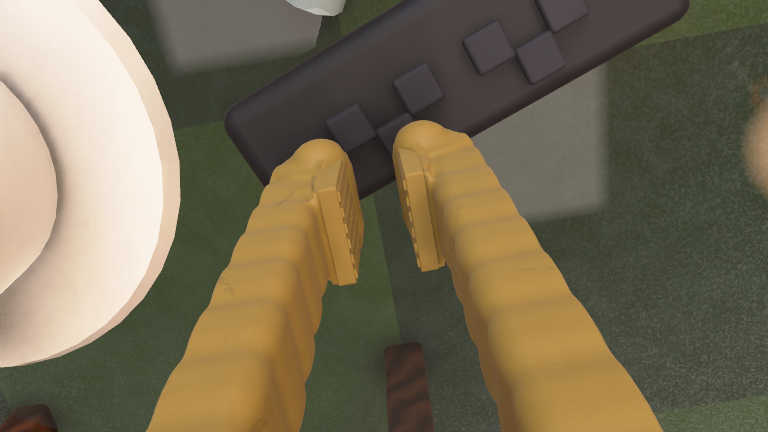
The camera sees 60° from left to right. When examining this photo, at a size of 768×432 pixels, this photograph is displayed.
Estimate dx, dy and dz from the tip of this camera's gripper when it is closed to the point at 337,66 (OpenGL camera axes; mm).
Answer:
(-15, 48, -19)

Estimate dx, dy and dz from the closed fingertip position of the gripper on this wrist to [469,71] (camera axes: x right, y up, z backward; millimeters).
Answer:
(34, 46, -21)

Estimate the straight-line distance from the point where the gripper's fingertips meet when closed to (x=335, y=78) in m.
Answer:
0.051

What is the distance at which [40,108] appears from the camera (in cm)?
26.1

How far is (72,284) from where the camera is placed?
29.0 centimetres

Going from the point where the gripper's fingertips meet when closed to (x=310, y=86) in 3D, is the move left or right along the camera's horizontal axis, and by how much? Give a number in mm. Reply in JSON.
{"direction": "left", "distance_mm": 26}

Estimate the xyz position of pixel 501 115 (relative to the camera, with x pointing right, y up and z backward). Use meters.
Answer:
(0.046, 0.039, -0.263)

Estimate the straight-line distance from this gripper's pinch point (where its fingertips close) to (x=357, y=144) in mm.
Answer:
34

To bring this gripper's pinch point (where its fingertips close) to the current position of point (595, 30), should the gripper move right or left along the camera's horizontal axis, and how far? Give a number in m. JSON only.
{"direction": "right", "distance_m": 0.081}

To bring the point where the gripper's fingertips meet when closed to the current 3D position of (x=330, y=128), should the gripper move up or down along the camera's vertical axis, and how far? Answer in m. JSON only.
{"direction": "up", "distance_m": 0.025}

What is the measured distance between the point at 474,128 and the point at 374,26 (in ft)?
0.180

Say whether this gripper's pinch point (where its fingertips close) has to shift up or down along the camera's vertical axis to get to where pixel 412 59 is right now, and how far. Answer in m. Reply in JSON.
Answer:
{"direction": "up", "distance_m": 0.050}

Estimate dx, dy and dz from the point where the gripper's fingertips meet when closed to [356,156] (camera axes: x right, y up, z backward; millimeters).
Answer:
(-9, 15, -32)

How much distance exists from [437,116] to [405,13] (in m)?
0.040

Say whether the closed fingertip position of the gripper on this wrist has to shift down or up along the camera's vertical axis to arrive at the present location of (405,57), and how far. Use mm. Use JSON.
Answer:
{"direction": "up", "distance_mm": 51}

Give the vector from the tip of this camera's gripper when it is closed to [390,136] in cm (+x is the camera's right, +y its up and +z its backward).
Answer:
(0.5, 2.2, -2.6)

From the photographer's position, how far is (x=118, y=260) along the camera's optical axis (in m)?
0.286

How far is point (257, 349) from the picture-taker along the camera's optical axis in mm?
127

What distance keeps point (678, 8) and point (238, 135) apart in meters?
0.172

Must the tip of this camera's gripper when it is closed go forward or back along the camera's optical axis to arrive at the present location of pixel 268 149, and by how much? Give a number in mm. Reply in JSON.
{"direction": "forward", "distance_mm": 30}
